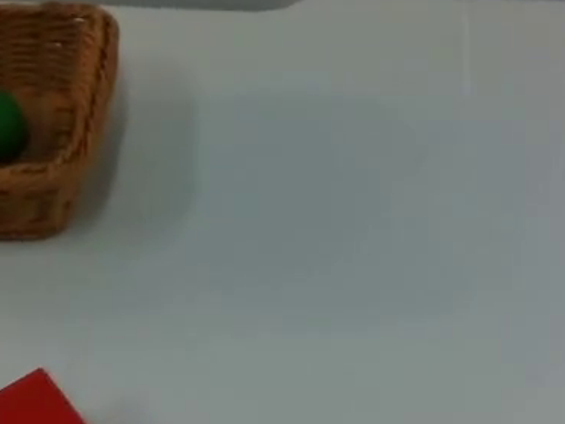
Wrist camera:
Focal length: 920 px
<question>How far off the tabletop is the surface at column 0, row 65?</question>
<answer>0.031m.</answer>
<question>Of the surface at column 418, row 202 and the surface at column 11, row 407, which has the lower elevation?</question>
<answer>The surface at column 418, row 202.</answer>
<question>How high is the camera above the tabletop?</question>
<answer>0.389m.</answer>
